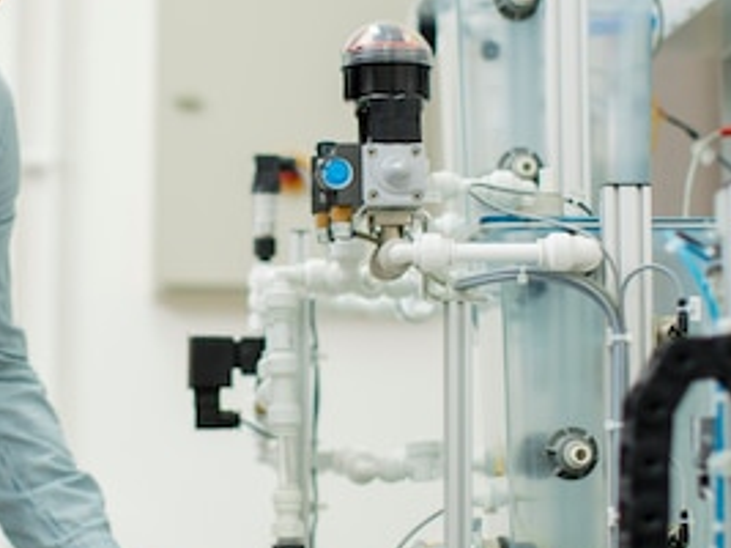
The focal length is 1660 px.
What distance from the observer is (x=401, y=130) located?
1608mm

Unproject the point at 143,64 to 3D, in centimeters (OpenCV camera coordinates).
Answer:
(-46, -44, 342)

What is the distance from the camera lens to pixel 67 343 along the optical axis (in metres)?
3.38

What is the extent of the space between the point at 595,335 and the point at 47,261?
1623mm

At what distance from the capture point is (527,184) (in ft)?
6.58

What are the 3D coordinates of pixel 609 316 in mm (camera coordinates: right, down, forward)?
(239, 42, 1676)

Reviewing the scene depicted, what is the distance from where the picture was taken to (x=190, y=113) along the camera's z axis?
11.1ft

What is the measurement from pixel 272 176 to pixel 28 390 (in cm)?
44

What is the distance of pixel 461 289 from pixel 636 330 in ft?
0.63

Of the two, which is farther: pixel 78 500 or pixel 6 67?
pixel 6 67

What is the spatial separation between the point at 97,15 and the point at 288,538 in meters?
1.85

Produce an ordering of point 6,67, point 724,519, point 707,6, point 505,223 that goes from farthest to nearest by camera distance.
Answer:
point 6,67
point 707,6
point 505,223
point 724,519

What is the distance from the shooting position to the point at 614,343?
164 centimetres

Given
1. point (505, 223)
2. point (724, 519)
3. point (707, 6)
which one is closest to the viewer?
point (724, 519)

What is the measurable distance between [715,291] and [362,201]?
0.43 meters

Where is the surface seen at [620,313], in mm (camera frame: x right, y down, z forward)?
(249, 39, 1668)

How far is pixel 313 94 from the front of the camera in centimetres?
339

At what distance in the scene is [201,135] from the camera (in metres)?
3.37

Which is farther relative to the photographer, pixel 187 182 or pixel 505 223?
pixel 187 182

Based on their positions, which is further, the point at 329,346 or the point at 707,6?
the point at 329,346

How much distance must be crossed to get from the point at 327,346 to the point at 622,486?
7.52ft

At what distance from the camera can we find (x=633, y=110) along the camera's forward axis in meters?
2.21

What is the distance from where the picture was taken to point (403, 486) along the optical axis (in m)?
3.42
